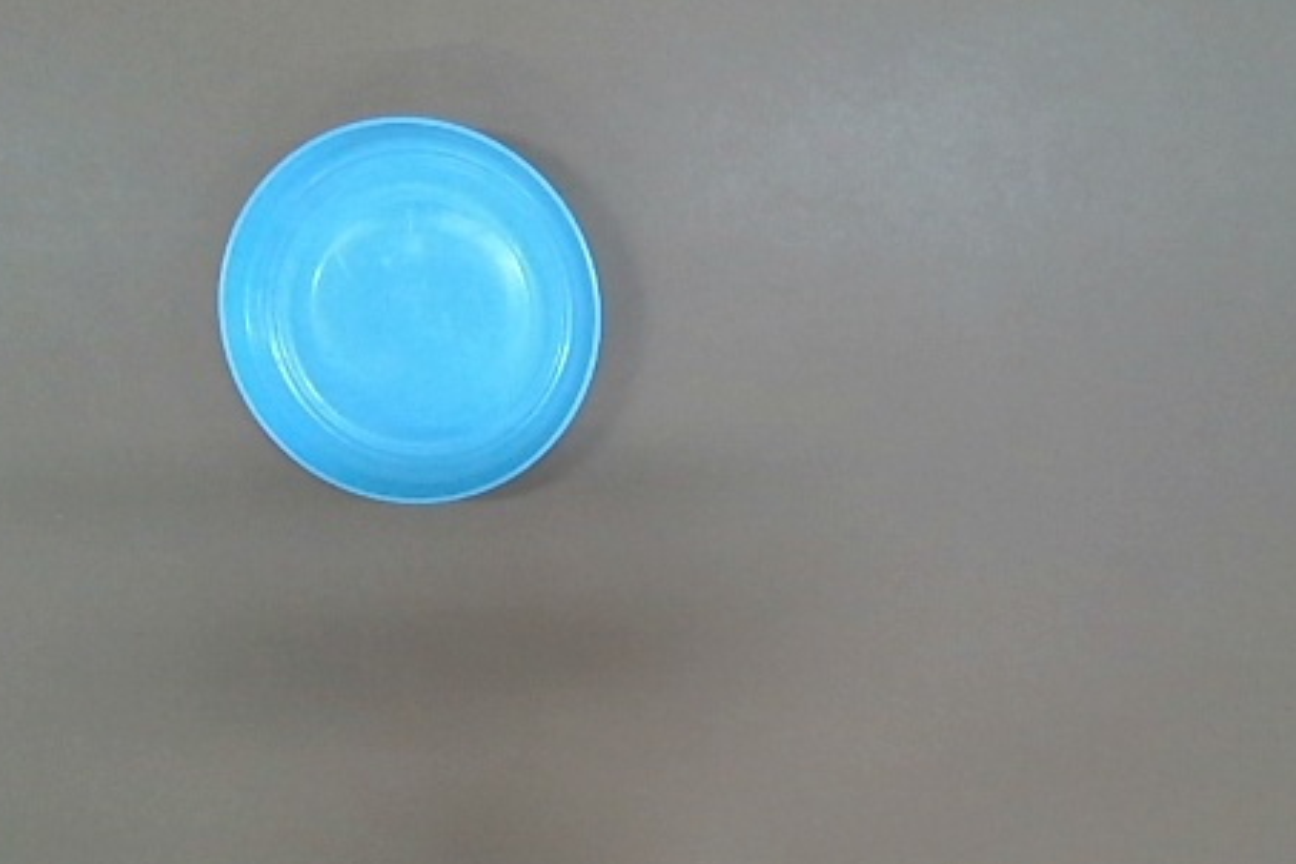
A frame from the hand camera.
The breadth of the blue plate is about 7.7 in.
